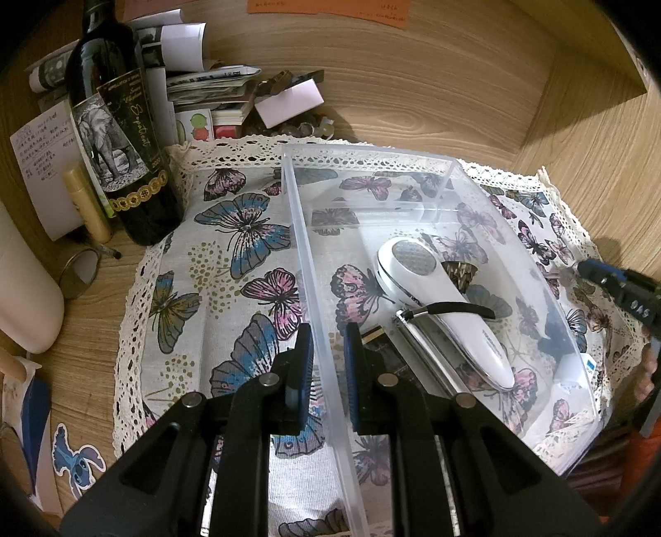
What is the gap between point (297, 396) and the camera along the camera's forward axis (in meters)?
0.07

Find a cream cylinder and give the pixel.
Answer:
(25, 288)

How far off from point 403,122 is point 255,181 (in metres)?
0.25

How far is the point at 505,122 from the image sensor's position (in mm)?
335

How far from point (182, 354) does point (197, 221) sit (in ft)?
0.42

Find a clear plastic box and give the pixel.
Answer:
[413, 165]

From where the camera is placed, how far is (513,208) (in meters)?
0.31

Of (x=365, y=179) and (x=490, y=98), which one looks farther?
(x=490, y=98)

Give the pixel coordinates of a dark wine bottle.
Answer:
(120, 136)

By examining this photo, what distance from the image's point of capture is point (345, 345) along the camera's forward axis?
107 mm

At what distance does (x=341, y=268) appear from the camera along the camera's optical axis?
0.20m

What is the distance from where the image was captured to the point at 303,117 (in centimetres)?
27.4

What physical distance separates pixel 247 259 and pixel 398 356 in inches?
5.33

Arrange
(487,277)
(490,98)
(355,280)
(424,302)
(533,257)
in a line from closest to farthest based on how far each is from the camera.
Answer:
(424,302) → (355,280) → (487,277) → (533,257) → (490,98)

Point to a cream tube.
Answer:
(87, 202)

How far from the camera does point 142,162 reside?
0.15 meters

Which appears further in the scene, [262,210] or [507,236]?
[262,210]

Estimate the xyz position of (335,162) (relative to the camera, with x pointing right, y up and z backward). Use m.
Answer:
(0.004, 0.082, -0.188)

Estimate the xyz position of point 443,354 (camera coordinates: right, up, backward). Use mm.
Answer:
(80, -61, -158)

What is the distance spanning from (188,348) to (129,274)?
111 mm

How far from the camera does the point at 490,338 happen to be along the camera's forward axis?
0.15 metres

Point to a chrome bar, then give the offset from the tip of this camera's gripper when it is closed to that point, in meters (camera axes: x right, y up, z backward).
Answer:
(419, 345), offset (0.059, -0.017, -0.024)

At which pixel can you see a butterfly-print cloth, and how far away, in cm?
[231,264], 19.1 cm
